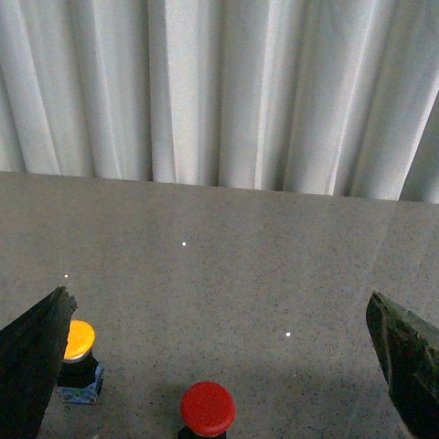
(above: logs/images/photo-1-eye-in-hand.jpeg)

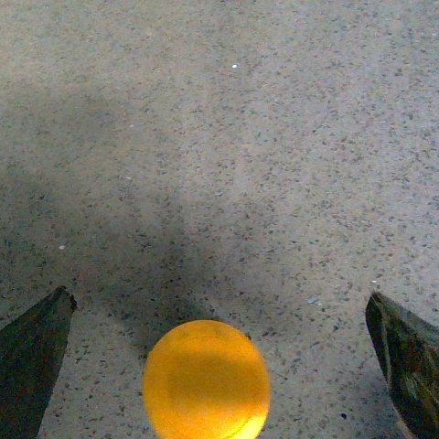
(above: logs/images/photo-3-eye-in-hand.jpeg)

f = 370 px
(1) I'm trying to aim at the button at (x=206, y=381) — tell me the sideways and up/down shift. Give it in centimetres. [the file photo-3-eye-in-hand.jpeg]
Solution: 0.2 centimeters left and 2.1 centimeters down, roughly.
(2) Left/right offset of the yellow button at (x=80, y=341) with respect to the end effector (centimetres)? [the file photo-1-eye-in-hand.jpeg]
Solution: For the yellow button at (x=80, y=341): 9.4 centimeters left.
